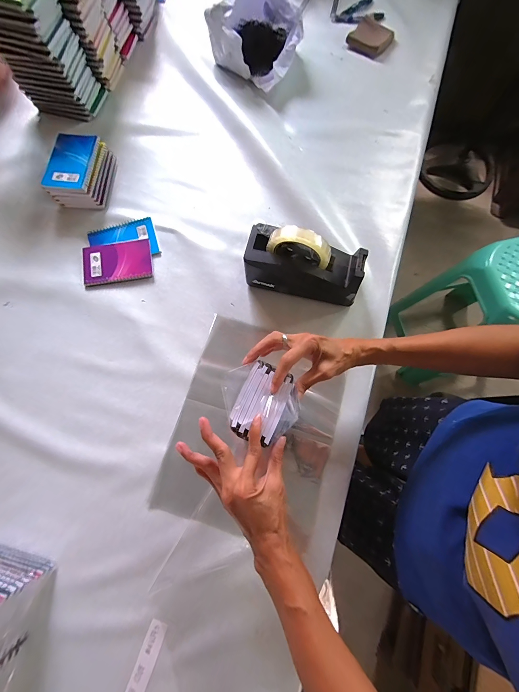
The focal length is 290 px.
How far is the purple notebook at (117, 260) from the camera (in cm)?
56.8
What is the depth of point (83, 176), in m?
0.558
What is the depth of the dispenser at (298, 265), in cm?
49.3
